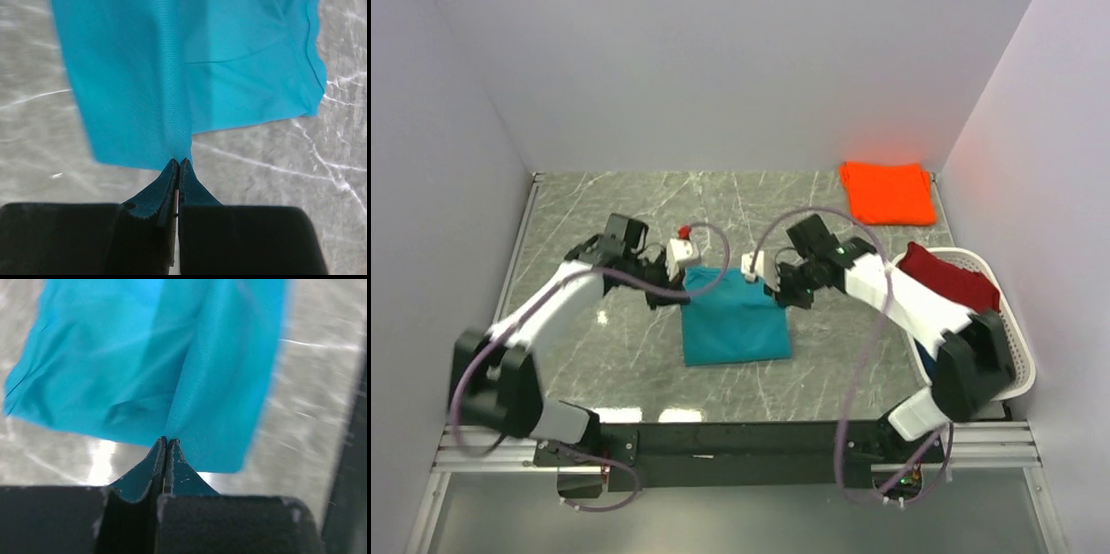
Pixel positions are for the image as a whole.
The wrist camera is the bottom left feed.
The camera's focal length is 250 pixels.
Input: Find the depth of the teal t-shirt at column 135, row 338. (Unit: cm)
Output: 26.4 centimetres
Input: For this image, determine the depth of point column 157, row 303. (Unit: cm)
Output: 26.8 centimetres
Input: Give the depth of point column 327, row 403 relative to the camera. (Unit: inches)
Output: 11.9 inches
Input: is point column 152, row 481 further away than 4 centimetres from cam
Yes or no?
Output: yes
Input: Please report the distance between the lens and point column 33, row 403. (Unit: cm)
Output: 25.0 centimetres
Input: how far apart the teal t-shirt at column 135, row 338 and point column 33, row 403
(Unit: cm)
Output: 12.4 centimetres
